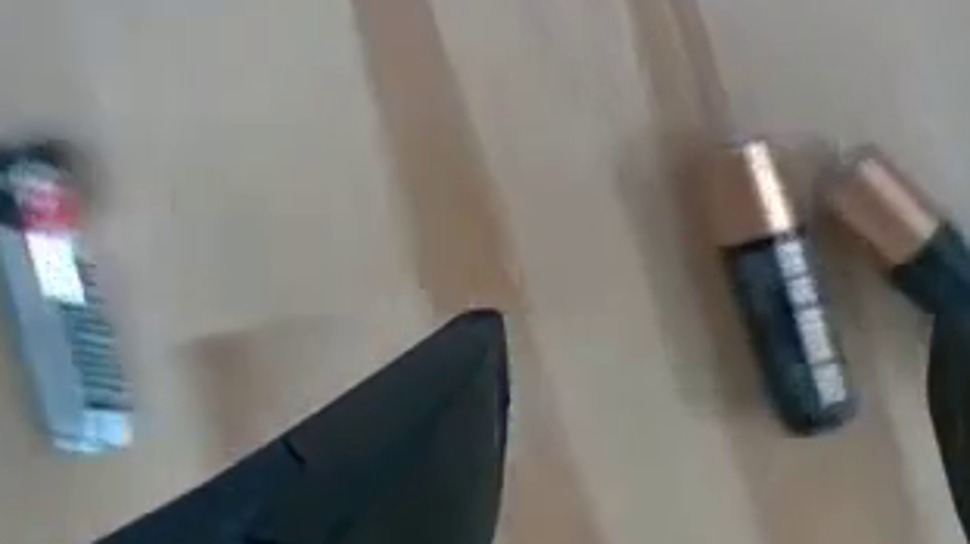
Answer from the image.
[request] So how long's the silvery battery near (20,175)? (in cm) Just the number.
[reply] 5.0
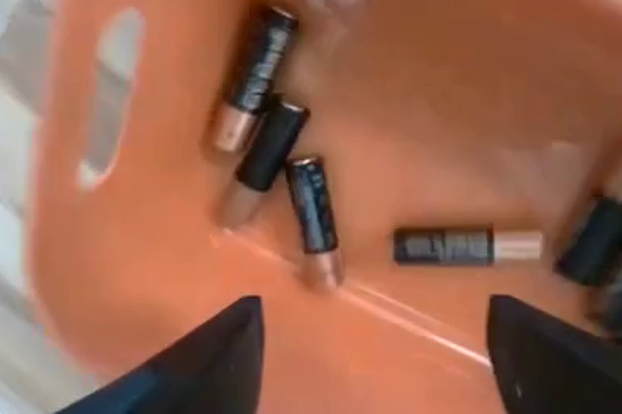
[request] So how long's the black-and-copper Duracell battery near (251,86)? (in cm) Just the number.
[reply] 4.9
